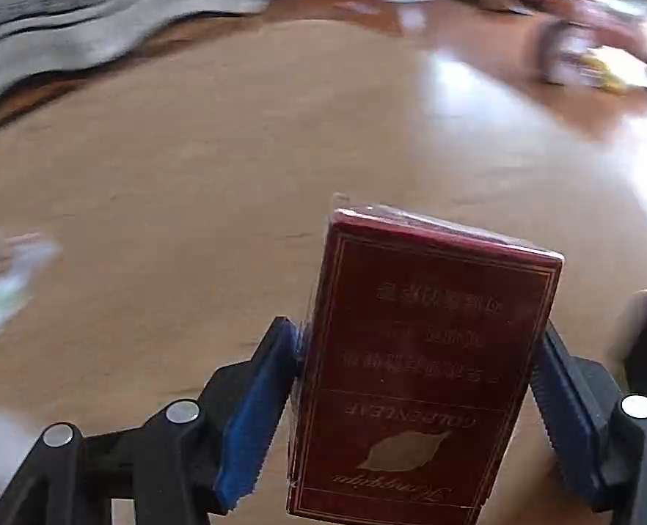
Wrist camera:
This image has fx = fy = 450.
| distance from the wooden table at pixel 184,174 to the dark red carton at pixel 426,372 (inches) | 11 |
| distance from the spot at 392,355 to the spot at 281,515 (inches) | 5 |
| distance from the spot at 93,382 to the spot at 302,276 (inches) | 6 |
